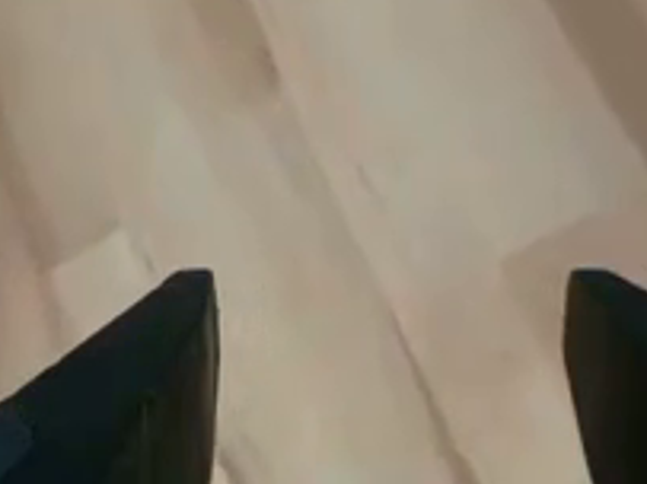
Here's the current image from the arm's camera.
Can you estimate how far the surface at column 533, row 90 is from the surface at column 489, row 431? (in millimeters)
132 mm
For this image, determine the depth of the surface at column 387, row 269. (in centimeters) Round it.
42 cm
